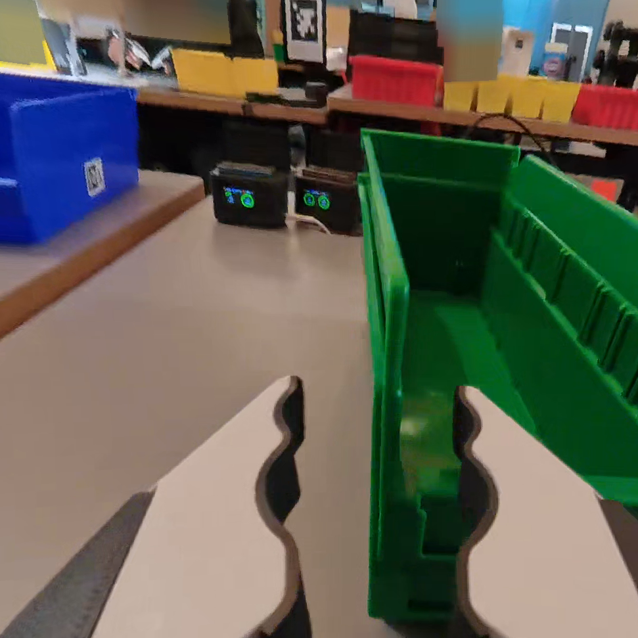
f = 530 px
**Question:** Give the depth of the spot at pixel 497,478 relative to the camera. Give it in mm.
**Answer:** approximately 90 mm

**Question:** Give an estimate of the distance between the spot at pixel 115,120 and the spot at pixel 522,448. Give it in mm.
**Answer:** approximately 653 mm

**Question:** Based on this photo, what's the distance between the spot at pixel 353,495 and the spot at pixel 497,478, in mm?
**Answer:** approximately 159 mm

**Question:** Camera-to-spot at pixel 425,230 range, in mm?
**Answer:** approximately 385 mm

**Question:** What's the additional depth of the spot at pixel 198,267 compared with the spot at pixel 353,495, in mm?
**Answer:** approximately 266 mm

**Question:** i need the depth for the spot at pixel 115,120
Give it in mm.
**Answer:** approximately 660 mm

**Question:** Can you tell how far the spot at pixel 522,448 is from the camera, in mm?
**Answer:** approximately 97 mm

